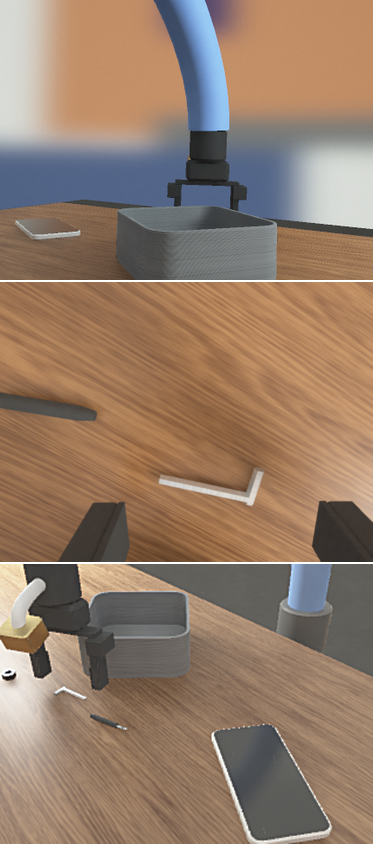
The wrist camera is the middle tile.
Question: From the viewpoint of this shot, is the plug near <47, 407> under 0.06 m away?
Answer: No

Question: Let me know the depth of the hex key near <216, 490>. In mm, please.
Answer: 113 mm

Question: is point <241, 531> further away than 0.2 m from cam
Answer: No

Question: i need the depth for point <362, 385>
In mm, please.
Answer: 101 mm

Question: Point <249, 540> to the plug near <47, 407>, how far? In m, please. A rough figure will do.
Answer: 0.11 m

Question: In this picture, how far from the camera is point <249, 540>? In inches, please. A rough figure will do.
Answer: 5 in

